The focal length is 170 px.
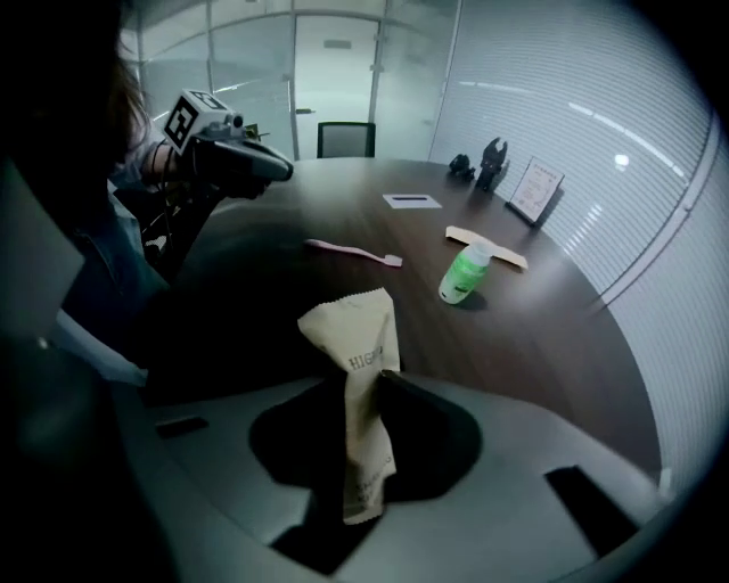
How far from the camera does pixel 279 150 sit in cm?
175.1

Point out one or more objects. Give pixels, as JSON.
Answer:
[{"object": "beige packet", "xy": [361, 343]}]

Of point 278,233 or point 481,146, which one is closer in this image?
point 278,233

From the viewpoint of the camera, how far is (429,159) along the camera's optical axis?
1052mm

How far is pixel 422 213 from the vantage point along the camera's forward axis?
1.376 feet

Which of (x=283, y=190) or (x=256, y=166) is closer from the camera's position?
(x=256, y=166)

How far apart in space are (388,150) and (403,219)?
1.77 metres

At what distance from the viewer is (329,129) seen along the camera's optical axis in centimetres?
106.7

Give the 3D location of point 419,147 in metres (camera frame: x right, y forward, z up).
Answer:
(0.432, 1.115, 1.123)

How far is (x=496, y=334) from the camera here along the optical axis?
21.9 centimetres

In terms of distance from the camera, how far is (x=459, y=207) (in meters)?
0.48

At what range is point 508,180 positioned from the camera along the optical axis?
598 mm

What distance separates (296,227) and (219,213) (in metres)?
0.28

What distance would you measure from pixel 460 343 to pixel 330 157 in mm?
1582

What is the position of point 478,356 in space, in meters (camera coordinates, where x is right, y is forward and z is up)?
(0.152, 0.197, -0.093)

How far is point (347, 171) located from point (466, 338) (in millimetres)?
687

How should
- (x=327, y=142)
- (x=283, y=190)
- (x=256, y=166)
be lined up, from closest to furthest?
1. (x=256, y=166)
2. (x=283, y=190)
3. (x=327, y=142)

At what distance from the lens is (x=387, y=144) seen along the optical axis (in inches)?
61.09
